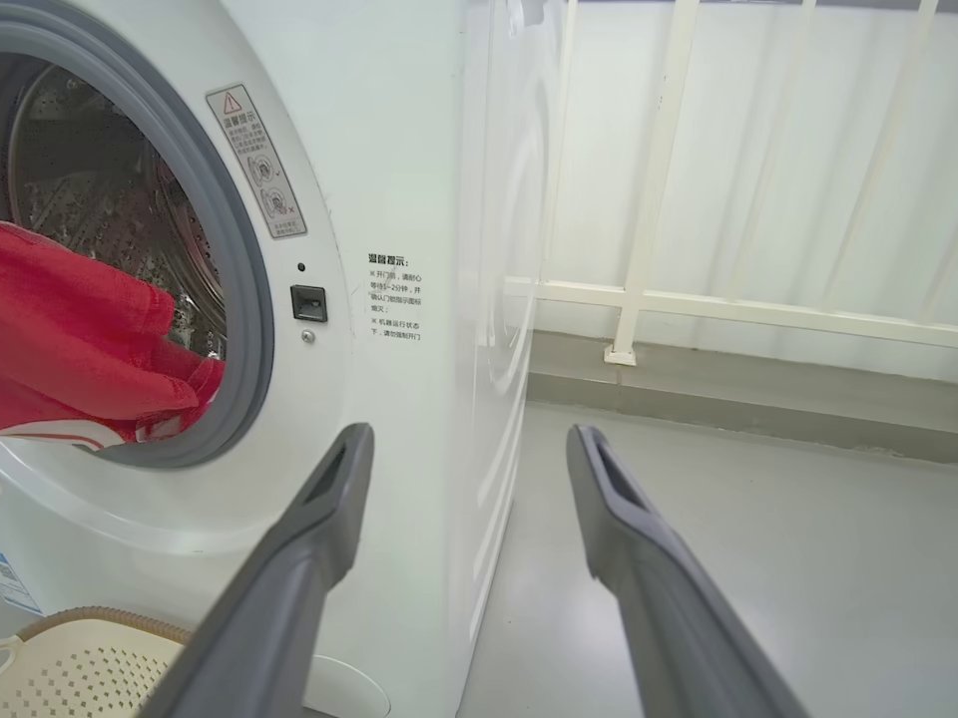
> Which is farther from the spot the photo was taken from, the white railing or the printed notice at column 395, row 282?
the white railing
> What's the depth to the washing machine? A rough figure will do.
approximately 27 cm
> Is the breadth of the printed notice at column 395, row 282 smaller than 1.4 cm?
no
